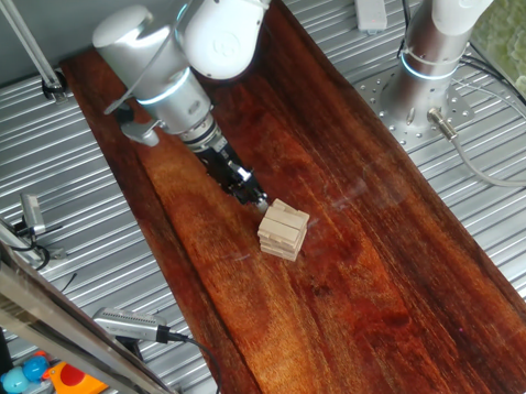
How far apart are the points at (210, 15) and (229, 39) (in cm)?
3.7
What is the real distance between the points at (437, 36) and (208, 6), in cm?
50.1
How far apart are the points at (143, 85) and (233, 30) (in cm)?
19.5
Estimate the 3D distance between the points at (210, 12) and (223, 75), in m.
0.09
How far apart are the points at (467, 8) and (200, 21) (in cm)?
50.6
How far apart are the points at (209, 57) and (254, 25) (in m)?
0.07
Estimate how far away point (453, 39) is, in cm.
98.0
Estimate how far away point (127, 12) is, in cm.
72.1
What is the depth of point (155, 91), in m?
0.79
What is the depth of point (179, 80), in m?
0.80
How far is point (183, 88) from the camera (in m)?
0.82
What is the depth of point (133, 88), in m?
0.79
